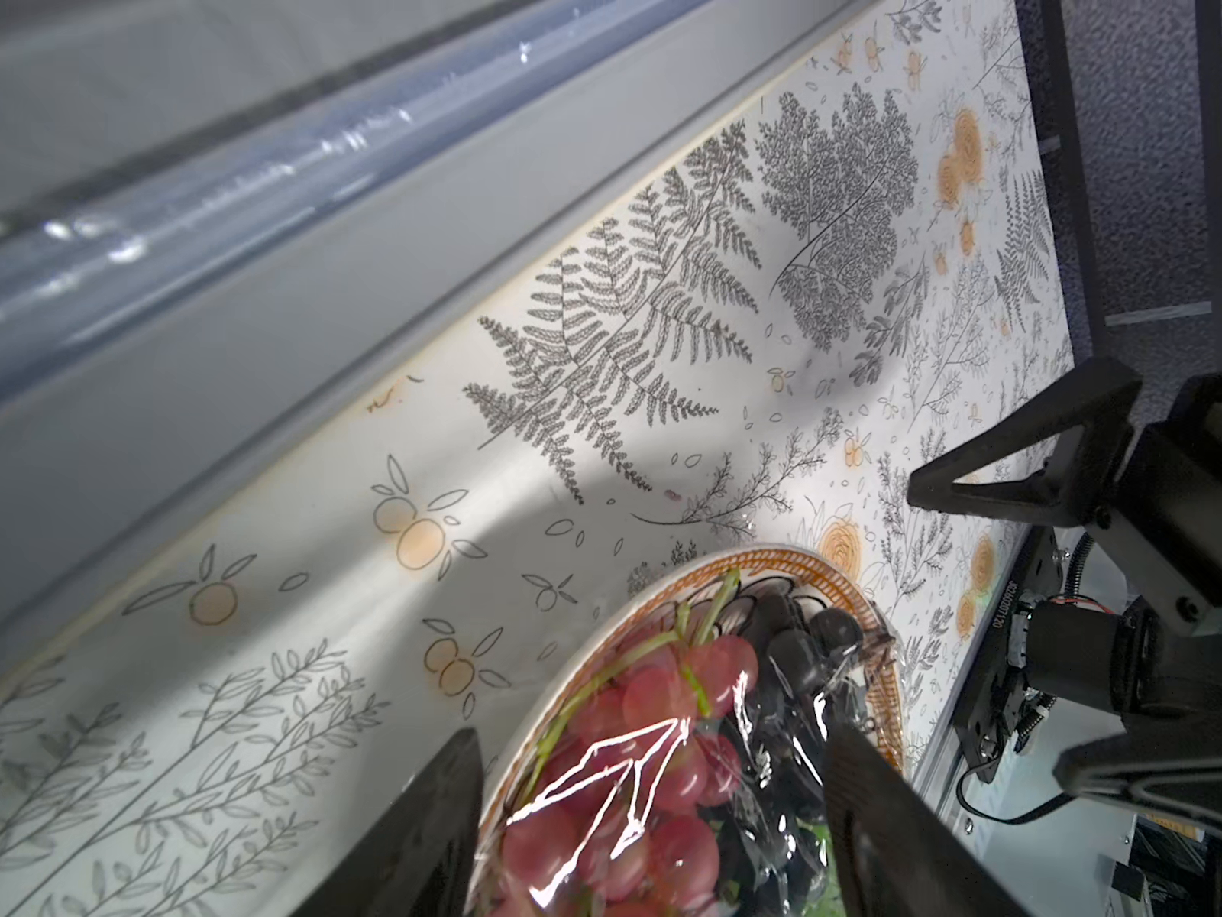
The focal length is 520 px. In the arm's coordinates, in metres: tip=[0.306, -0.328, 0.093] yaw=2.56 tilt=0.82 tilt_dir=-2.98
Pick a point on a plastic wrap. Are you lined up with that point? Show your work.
Plastic wrap: pixel (664, 816)
Going straight down, the gripper lands at: (551, 683)
Gap right in the image ≈ 0.031 m
Gap up in the image ≈ -0.037 m
Image right, in the arm's axes = (cos(yaw), sin(yaw)) = (cos(2.56), sin(2.56)) = (-0.836, 0.549)
Image up, in the arm's axes = (-sin(yaw), cos(yaw)) = (-0.549, -0.836)
Move = gap right × image right + gap up × image up = 0.031 × (-0.836, 0.549) + (-0.037) × (-0.549, -0.836) = (-0.006, 0.048) m
New position = tip + move = (0.306, -0.328) + (-0.006, 0.048) = (0.300, -0.280) m
Length of the move = √((-0.006)² + 0.048²) = 0.048 m
Lined up (within 0.02 m)? 0.048 ≥ 0.02, so no
